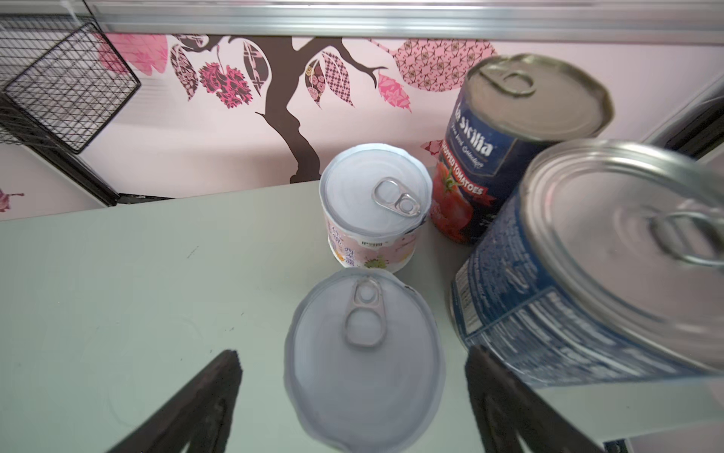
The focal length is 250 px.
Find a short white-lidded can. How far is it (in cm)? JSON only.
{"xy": [364, 353], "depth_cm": 11.9}
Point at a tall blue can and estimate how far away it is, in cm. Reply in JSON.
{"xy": [588, 275], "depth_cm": 8.3}
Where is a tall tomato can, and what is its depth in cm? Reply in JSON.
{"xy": [490, 157], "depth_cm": 14.1}
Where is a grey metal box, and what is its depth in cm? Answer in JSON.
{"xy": [366, 385], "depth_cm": 11.3}
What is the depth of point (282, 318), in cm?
18.7
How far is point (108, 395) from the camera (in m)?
0.165
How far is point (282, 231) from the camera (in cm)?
22.5
